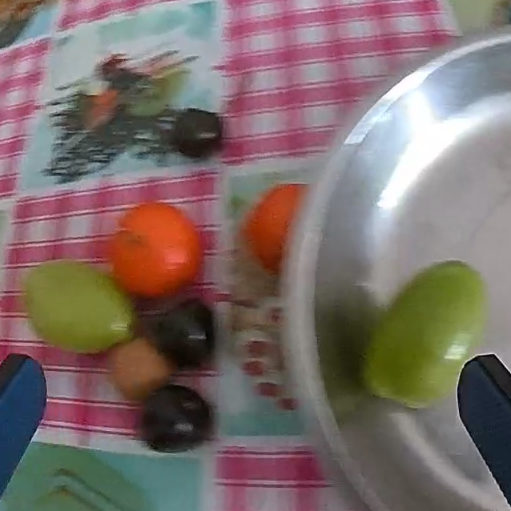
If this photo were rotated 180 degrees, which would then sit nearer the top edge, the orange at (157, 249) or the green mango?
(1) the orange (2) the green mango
2
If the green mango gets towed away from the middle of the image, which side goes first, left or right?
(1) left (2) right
2
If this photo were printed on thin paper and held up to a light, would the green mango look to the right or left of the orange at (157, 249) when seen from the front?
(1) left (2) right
2
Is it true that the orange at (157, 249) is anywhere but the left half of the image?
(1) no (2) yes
1
